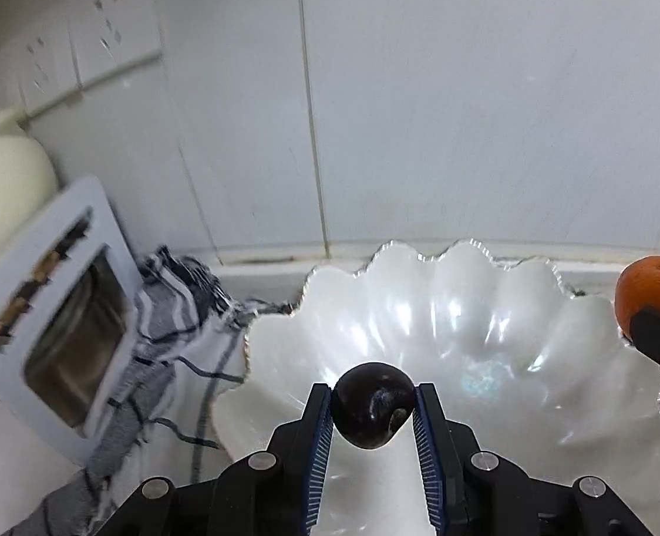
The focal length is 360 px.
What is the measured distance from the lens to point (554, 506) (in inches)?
2.02

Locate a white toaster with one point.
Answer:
(46,337)

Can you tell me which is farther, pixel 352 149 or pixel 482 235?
pixel 482 235

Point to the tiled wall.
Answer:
[494, 78]

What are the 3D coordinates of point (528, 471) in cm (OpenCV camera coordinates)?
(12.6, 13.0, 18.0)

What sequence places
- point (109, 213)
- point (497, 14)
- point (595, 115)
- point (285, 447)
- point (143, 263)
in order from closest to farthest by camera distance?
point (285, 447) < point (497, 14) < point (595, 115) < point (109, 213) < point (143, 263)

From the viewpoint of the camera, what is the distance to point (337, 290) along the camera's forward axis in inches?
10.23

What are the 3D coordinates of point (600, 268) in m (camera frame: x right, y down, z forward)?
(0.257, -0.005, 0.275)

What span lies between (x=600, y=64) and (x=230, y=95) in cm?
27.3

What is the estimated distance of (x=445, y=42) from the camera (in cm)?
19.7

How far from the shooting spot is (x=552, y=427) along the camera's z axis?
0.199 meters

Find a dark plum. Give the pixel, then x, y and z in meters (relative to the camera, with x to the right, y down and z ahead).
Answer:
(373, 413), at (0.013, 0.044, 0.104)

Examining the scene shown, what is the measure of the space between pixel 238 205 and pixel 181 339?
0.122m

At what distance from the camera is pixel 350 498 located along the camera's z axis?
0.601ft

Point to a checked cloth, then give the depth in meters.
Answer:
(164,349), 0.279 meters

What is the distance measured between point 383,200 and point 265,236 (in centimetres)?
10.6

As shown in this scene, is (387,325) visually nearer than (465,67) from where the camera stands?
No

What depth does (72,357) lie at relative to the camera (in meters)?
0.234

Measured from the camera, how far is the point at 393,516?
0.173 metres

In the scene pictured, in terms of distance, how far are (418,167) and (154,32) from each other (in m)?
0.230

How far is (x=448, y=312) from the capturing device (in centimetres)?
27.2

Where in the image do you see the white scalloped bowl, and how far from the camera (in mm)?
(494, 325), 264 mm
